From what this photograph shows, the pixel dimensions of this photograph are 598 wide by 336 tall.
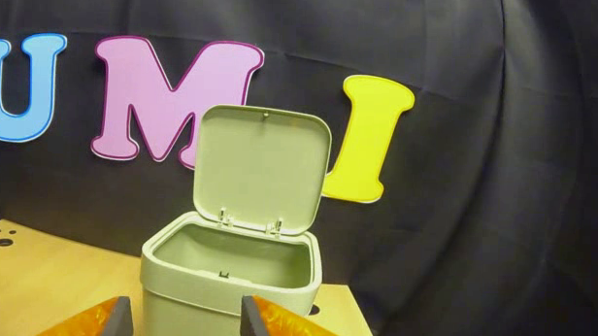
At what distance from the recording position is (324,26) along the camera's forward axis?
1.846 feet

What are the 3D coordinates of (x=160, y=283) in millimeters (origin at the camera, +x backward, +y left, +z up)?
(-271, 131, -134)

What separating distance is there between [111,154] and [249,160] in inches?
13.81

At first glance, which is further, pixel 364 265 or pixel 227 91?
pixel 364 265

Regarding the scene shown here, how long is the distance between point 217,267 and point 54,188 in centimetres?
48.6

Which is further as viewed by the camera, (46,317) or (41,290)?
(41,290)

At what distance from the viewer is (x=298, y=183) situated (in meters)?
0.451

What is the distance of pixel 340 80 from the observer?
59.6 centimetres

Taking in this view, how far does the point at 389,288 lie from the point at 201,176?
0.645m

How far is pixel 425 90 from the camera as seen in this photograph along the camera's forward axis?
62.4 cm

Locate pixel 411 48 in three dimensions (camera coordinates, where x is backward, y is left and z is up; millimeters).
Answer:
(-596, -264, 278)

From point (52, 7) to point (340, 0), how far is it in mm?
629

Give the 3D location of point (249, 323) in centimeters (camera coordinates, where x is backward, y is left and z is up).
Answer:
(-12.1, 1.6, -7.8)

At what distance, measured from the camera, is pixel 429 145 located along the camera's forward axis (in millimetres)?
662

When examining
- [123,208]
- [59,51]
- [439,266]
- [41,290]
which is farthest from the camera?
[439,266]

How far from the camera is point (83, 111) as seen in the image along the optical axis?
0.536 metres

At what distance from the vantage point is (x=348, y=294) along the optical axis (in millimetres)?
751

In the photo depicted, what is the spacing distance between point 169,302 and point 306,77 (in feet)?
1.628

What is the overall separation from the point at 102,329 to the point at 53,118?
0.669 meters

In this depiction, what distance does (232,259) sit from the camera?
0.489 m

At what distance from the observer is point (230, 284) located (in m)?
0.260

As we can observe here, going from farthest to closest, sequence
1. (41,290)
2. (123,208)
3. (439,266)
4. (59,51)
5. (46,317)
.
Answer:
(439,266) > (123,208) > (59,51) > (41,290) > (46,317)

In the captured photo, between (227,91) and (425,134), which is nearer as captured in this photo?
(227,91)
